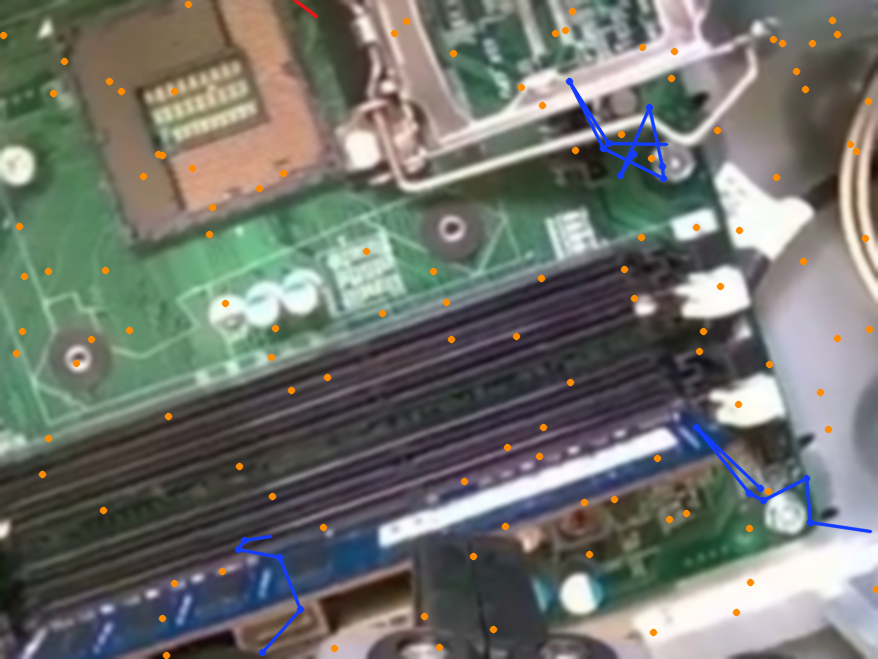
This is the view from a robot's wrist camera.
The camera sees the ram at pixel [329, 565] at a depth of nineteen centimetres.
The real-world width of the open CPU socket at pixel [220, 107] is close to four centimetres.
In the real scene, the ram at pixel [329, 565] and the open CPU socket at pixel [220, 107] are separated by eight centimetres, point to point.
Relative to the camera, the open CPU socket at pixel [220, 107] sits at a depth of twenty-one centimetres.
